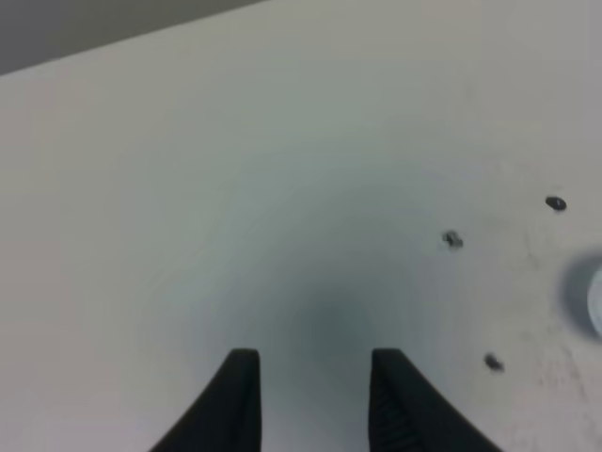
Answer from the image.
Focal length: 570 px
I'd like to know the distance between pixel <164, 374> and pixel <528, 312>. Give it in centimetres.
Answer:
approx 22.4 centimetres
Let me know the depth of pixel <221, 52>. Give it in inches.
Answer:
Its depth is about 16.2 inches.
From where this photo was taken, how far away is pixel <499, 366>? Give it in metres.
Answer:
Roughly 0.340 metres from the viewpoint.
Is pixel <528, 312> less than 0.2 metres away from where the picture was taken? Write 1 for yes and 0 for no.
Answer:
0
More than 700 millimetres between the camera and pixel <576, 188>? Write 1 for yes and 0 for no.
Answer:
0
